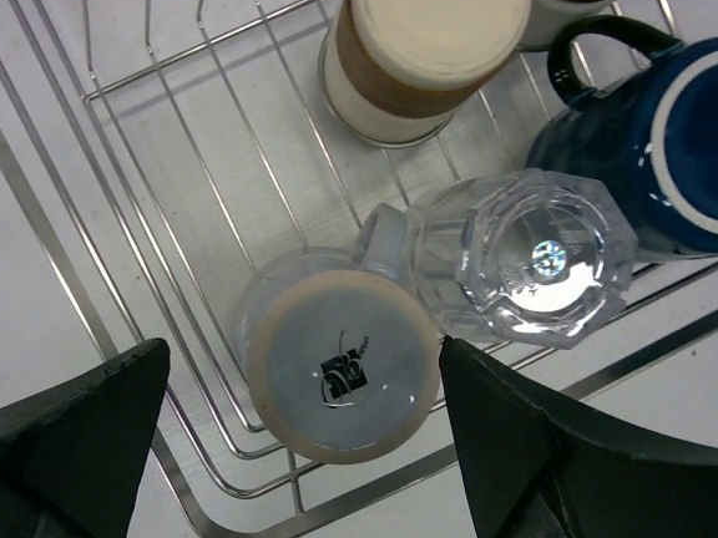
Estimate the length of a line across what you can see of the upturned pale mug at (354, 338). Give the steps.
Real size ~ 6.3 cm
Opposite edges: (245, 370), (429, 317)
Apparent size = sqrt((429 - 245)**2 + (370 - 317)**2) = 191 px
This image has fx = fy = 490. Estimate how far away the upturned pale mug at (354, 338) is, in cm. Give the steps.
Depth = focal length * real size / apparent size = 490 * 6.3 / 191 = 16.2 cm
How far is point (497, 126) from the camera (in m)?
0.28
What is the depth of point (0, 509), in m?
0.07
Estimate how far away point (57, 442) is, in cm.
8.8
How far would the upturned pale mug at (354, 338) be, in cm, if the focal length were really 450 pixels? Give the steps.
Depth = focal length * real size / apparent size = 450 * 6.3 / 191 = 14.8 cm
